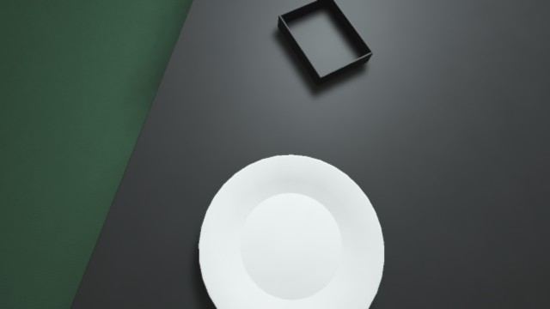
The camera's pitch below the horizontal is 72°.
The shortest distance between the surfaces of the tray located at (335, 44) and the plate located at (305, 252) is 13.8 centimeters.
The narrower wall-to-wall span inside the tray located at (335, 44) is 10.5 centimeters.
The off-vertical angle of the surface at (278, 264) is 90°.
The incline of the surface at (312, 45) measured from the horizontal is 0°.
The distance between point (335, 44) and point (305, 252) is 37.0 centimeters.
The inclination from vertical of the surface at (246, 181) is 67°.
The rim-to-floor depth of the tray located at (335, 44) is 2.7 centimeters.
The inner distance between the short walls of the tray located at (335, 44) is 13.6 centimeters.
